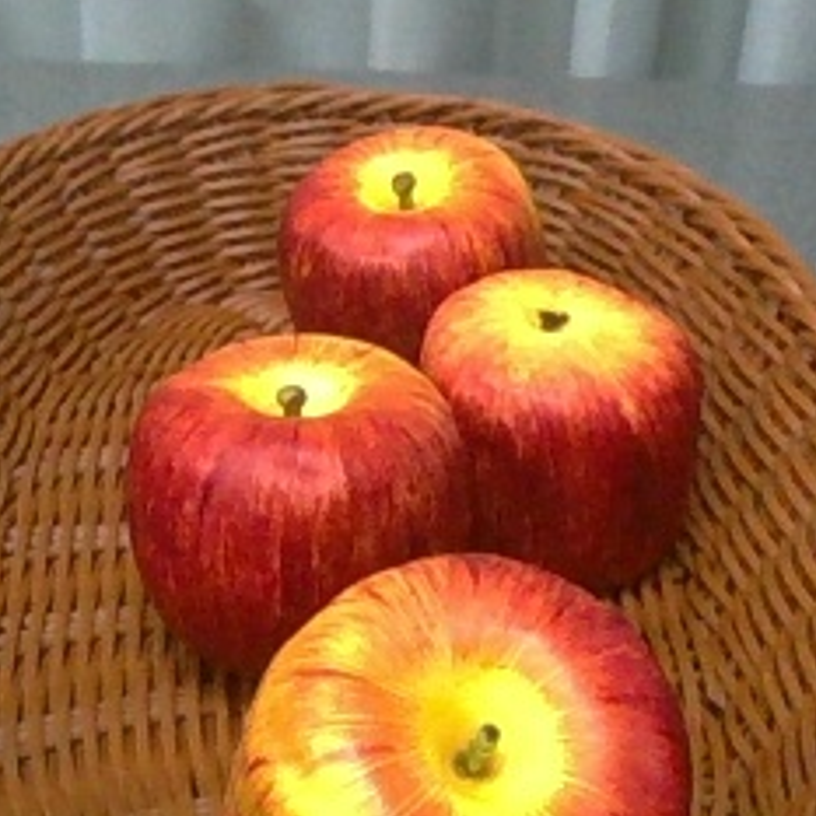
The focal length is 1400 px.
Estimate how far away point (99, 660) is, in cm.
29.9
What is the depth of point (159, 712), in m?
0.286
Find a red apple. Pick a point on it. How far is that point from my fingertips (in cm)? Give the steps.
Where the fingertips would meet: at (474, 648), depth ≈ 10.2 cm
Red apple: at (411, 211), depth ≈ 35.3 cm
Ahead = object depth − fingertip depth = 35.3 − 10.2 = 25.1 cm
Right of the fingertips ≈ 0.6 cm
Down from the fingertips ≈ -5.7 cm
Total distance = √(ahead² + right² + down²) = √(25.1² + 0.6² + (-5.7)²) = 25.7 cm
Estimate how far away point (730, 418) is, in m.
0.341
